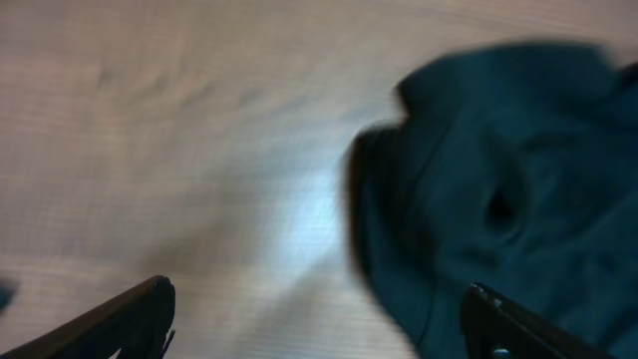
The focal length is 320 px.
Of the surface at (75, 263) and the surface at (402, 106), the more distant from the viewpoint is the surface at (402, 106).
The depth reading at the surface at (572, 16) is 11.2 inches.
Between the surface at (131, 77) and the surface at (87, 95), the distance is 1.1 inches.
